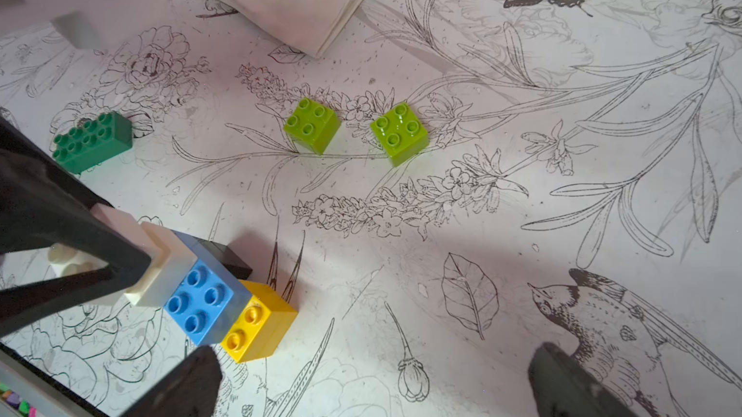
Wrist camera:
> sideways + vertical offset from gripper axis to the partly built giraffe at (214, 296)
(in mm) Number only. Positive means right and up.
-90, -48
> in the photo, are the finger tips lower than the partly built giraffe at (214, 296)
yes
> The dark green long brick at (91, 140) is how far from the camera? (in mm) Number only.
296
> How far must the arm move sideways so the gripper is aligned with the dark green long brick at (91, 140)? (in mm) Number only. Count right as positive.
-259
